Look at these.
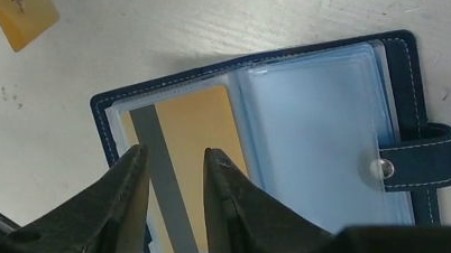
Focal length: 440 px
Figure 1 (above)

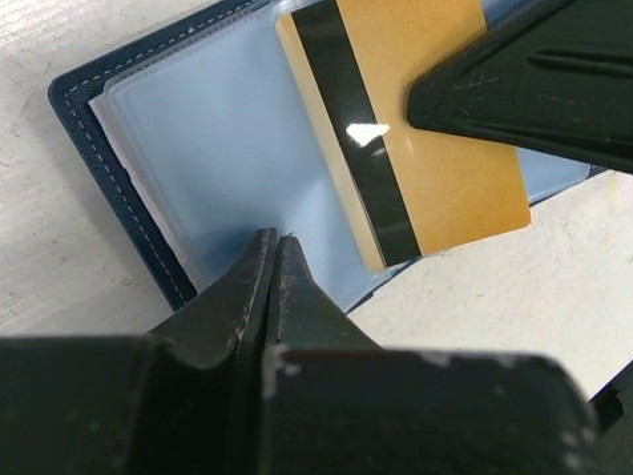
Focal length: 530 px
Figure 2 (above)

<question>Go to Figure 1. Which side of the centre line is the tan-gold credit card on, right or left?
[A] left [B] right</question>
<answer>[A] left</answer>
